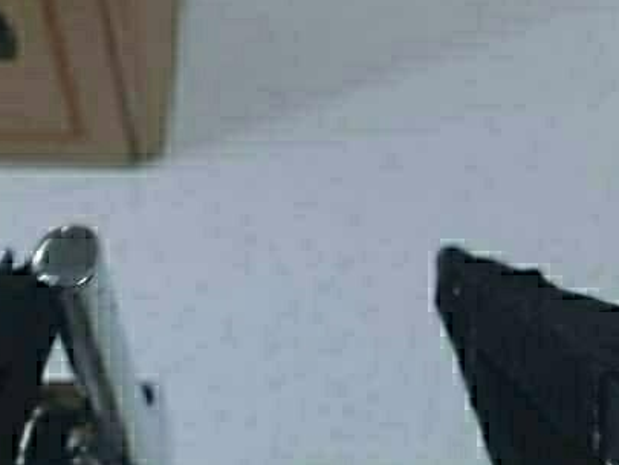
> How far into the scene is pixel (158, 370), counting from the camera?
39 cm
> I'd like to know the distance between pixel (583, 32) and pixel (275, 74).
16 cm
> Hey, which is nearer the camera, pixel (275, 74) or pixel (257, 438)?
Pixel (257, 438)
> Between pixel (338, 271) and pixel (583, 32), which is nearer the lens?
Pixel (338, 271)
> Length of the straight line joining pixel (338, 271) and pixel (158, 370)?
9 cm
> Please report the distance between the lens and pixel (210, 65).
48 cm
